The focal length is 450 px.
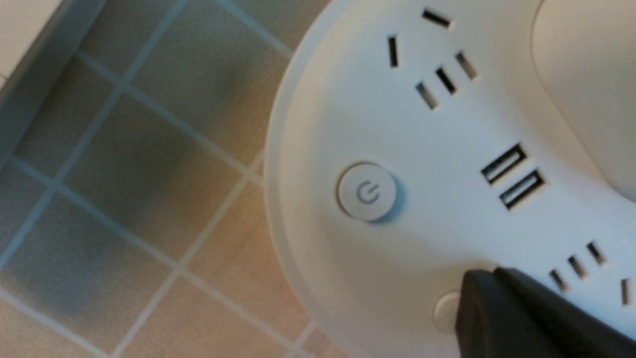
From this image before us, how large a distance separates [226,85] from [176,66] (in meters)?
0.016

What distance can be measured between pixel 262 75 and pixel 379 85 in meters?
0.044

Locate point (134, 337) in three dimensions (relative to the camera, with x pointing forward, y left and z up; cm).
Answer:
(14.7, 6.2, -4.9)

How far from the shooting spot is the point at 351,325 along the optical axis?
0.121m

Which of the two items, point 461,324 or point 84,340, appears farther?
point 84,340

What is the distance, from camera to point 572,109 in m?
0.109

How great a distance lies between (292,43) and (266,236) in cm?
6.1

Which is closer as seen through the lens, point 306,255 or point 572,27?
point 572,27

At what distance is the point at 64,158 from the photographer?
0.138 m

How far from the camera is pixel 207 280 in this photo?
0.478 feet

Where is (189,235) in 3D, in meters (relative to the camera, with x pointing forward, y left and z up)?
(0.143, 0.044, -0.015)

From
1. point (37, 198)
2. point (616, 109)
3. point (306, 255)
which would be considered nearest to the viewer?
point (616, 109)

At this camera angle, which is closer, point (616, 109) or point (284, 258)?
point (616, 109)

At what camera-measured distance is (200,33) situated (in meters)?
0.135

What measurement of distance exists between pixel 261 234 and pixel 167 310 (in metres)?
0.039

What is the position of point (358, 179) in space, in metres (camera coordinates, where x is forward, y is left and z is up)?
(0.111, -0.008, 0.002)

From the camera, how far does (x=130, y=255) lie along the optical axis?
0.470 ft

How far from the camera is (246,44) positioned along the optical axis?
0.136 m

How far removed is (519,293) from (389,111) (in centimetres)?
5.2

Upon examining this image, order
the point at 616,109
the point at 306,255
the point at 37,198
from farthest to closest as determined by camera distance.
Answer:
the point at 37,198 → the point at 306,255 → the point at 616,109

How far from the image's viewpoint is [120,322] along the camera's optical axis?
0.479 ft

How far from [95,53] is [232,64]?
0.131ft

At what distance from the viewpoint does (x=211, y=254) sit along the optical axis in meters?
0.145
